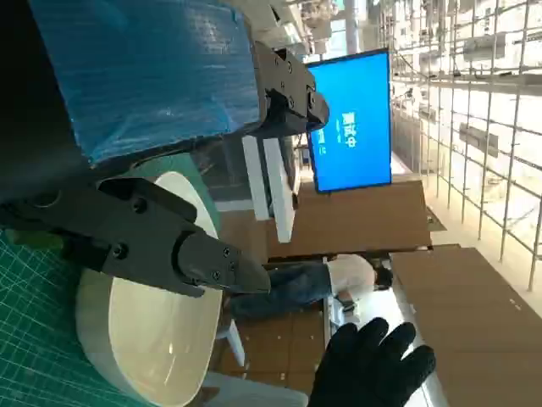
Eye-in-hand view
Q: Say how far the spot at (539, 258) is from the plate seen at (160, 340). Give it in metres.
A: 3.66 m
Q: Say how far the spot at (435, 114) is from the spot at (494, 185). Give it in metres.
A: 1.30 m
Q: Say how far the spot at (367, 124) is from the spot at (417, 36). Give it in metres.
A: 3.97 m
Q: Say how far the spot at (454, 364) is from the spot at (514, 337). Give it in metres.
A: 0.49 m
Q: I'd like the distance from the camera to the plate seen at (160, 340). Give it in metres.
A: 0.40 m
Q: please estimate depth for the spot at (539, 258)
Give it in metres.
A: 2.98 m
